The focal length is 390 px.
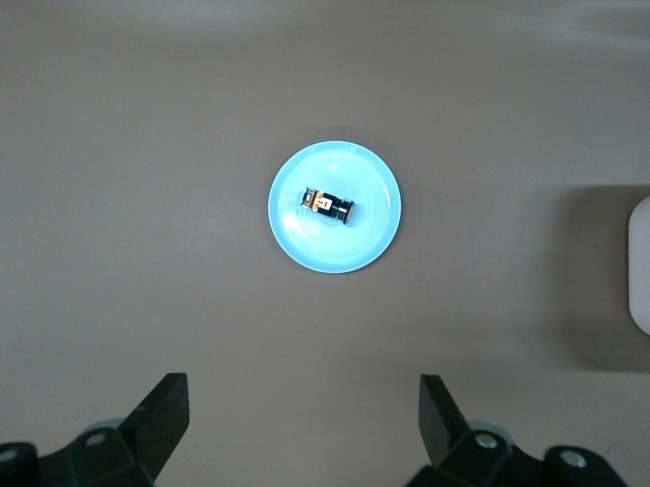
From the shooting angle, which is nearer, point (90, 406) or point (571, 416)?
point (571, 416)

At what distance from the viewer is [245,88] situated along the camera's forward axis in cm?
58.6

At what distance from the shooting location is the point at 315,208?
535 millimetres

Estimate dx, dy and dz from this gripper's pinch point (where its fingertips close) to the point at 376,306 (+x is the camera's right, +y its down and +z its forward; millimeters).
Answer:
(79, 22, 397)

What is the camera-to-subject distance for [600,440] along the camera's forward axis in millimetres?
535

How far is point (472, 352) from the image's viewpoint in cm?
55.0

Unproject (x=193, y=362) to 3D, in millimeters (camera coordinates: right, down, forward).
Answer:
(-197, 168, 574)

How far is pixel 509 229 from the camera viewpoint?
55.4cm

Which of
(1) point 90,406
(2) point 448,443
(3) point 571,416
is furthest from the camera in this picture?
(1) point 90,406

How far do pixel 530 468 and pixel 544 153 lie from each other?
555 mm

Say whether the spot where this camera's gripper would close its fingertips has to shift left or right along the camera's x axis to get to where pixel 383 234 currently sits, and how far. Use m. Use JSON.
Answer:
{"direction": "right", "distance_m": 0.088}

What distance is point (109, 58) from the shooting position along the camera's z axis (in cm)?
60.2

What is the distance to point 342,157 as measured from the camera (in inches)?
22.15

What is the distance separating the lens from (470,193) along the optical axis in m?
0.56

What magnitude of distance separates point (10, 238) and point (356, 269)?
1.746 feet

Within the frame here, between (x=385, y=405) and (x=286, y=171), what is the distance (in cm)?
36.1

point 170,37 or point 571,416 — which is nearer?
point 571,416

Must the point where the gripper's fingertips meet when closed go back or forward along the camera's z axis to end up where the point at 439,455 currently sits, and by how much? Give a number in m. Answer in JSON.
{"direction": "back", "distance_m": 0.044}

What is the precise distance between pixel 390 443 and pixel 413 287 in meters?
0.22

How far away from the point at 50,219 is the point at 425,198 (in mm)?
565

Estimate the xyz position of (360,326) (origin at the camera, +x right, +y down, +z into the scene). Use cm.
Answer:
(4.5, 11.2, 56.1)

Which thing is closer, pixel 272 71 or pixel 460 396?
pixel 460 396

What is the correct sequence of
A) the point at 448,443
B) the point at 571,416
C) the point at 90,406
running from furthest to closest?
the point at 90,406 → the point at 571,416 → the point at 448,443

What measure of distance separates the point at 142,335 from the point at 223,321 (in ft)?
0.41

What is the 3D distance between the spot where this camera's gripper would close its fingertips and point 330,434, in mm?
444

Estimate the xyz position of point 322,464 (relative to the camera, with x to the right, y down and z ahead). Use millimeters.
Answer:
(-8, 308, 557)

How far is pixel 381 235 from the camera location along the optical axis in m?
0.56
